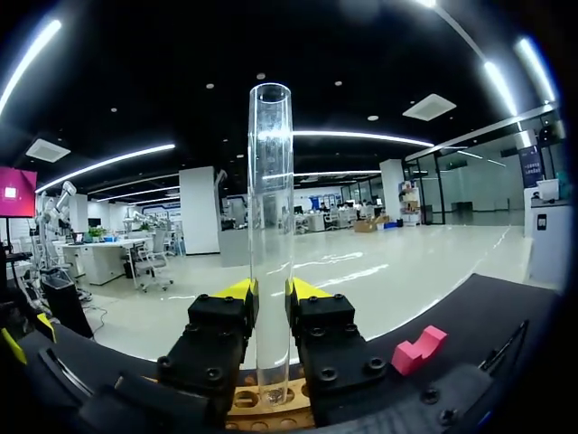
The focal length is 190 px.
The camera is separated from the point at (185, 223) by 4.68 m.
The photo places the point at (380, 266) at a depth of 2.66 m.
The estimated depth of the point at (135, 147) from the camera is 3.26 m.
